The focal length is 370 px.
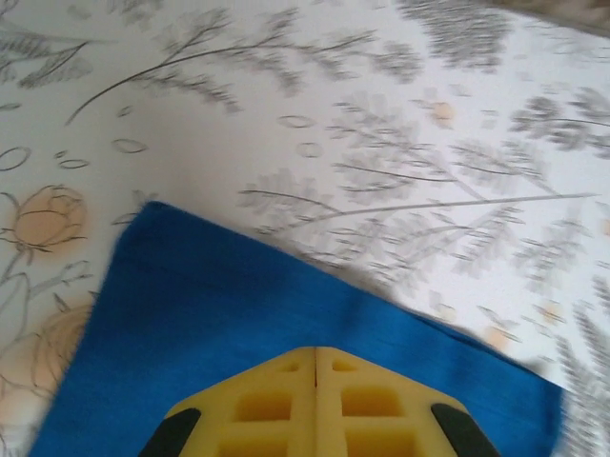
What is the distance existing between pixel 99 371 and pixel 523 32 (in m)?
0.22

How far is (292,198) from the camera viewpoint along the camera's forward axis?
0.427ft

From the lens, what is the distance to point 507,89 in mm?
168

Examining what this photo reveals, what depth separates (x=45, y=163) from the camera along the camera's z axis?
0.353 feet

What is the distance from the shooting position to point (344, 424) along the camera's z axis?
2.30 inches

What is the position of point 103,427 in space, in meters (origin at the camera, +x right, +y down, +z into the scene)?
(-0.058, 0.056, 0.104)

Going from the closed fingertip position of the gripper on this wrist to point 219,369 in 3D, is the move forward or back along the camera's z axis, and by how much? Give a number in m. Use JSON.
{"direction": "forward", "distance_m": 0.022}

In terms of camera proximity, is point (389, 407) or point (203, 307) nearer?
point (389, 407)

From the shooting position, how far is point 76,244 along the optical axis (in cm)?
10.8

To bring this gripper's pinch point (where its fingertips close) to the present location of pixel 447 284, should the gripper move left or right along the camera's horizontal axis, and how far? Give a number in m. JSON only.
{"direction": "right", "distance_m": 0.053}

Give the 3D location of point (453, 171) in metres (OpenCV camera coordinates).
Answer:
(0.060, -0.024, 0.153)

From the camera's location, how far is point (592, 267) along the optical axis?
0.17 meters

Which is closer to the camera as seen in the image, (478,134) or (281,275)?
(281,275)

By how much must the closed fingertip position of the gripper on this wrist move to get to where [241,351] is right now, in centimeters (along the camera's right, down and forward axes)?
(-2.3, 0.5, 2.4)

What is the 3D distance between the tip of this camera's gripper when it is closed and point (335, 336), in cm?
3.5

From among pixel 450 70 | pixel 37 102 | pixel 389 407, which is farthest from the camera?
pixel 450 70

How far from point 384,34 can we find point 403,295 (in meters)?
0.10

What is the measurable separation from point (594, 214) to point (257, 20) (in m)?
0.18

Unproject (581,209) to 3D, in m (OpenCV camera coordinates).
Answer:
(0.130, -0.009, 0.175)

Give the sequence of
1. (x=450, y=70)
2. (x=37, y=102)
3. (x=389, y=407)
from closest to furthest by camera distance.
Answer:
(x=389, y=407) → (x=37, y=102) → (x=450, y=70)

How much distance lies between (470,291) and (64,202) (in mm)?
147

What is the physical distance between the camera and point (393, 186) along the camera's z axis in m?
0.14

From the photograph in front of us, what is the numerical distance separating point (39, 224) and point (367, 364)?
98 mm

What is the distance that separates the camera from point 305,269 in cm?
12.8

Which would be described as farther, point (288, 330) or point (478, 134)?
point (478, 134)

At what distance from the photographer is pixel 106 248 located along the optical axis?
11.0cm

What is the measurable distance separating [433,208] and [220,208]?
83 millimetres
